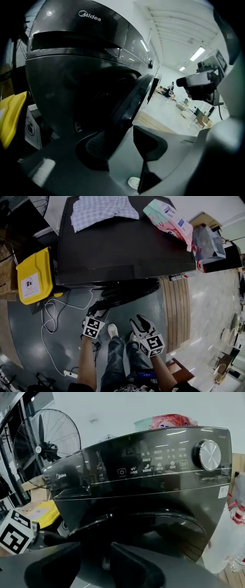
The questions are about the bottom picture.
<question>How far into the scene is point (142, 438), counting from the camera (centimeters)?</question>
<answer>Around 18.3 cm</answer>
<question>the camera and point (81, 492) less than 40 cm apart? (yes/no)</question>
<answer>Yes</answer>
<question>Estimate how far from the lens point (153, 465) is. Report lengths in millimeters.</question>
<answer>Around 199 mm</answer>
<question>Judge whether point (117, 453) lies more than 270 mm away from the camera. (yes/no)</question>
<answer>No</answer>
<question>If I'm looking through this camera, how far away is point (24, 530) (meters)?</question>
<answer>Around 0.107 m</answer>
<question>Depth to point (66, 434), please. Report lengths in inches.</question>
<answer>Around 26.0 in</answer>
